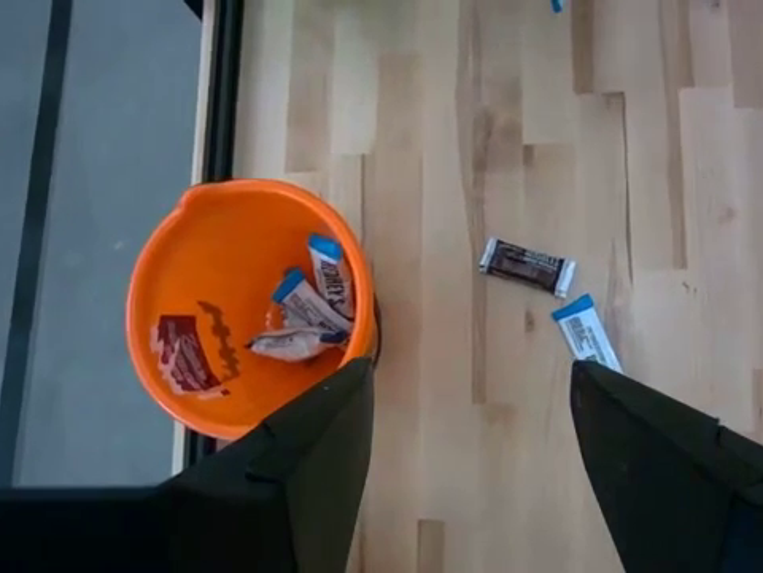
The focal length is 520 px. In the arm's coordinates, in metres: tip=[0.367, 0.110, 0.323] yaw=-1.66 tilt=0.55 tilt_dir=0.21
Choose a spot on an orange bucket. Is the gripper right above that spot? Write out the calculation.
Orange bucket: at (226, 244)
Going straight down, the gripper lands at: (511, 382)
Offset right in the picture ≈ -0.210 m
Offset up in the picture ≈ 0.105 m
Picture right, in the arm's axes = (cos(yaw), sin(yaw)) = (cos(-1.66), sin(-1.66)) = (-0.089, -0.996)
Picture up, in the arm's axes = (-sin(yaw), cos(yaw)) = (0.996, -0.089)
Move = offset right × picture right + offset up × picture up = -0.210 × (-0.089, -0.996) + 0.105 × (0.996, -0.089) = (0.123, 0.200) m
Goal = tip + move = (0.367, 0.110) + (0.123, 0.200) = (0.490, 0.310) m
Length of the move = √(0.123² + 0.200²) = 0.235 m
Lined up (within 0.02 m)? 0.235 ≥ 0.02, so no
